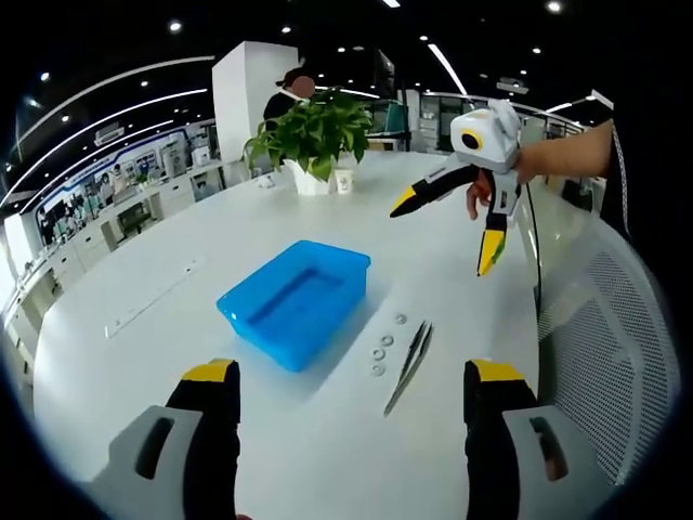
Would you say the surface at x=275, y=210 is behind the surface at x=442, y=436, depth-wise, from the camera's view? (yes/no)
Yes

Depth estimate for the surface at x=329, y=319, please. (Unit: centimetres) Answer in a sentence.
The estimated depth of the surface at x=329, y=319 from the camera is 24.0 centimetres.

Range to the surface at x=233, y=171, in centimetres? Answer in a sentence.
The distance between the camera and the surface at x=233, y=171 comes out to 297.9 centimetres.

